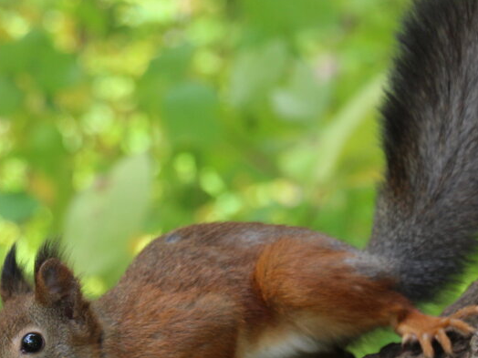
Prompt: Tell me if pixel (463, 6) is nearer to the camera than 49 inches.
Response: Yes

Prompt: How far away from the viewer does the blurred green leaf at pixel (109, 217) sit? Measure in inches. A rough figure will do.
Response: Maybe 33 inches.

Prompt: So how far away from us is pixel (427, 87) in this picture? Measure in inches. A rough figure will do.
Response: Pixel (427, 87) sits about 30 inches away.

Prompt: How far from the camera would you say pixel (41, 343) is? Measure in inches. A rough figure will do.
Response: Looks like 30 inches.

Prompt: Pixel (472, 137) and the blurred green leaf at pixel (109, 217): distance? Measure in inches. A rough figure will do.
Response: Around 9 inches.

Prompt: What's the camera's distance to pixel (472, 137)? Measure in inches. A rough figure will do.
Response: Pixel (472, 137) sits about 29 inches away.

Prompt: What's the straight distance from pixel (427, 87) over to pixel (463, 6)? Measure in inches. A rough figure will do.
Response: Approximately 2 inches.

